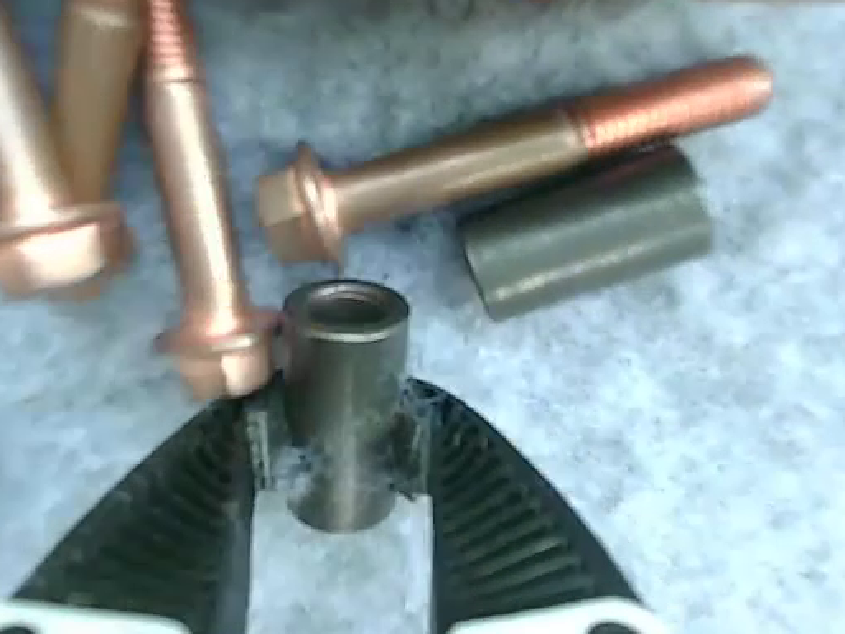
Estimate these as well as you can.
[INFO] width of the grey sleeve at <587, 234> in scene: 0.02 m.
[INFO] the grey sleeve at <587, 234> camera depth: 0.12 m.
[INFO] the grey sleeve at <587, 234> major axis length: 0.04 m.
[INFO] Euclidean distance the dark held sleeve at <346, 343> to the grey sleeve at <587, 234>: 0.04 m.
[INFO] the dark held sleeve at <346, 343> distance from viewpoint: 0.10 m.
